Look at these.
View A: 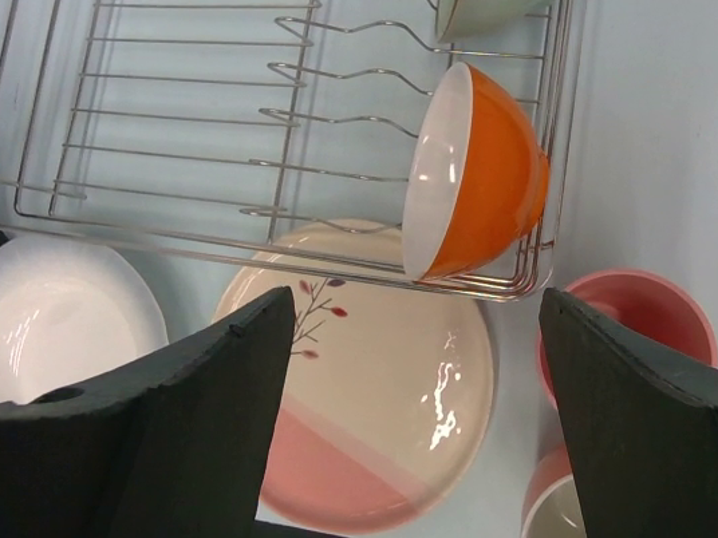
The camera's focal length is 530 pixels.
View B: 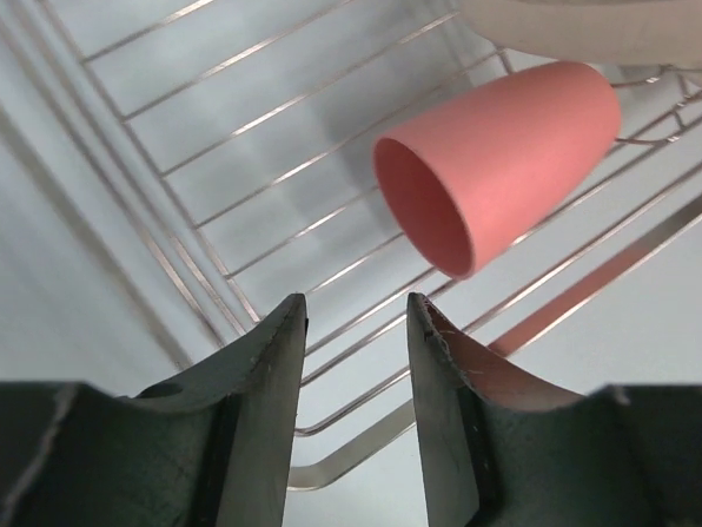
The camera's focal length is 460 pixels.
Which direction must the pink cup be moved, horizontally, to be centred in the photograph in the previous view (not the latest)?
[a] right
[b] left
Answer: [b] left
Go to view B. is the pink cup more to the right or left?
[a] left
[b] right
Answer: [b] right
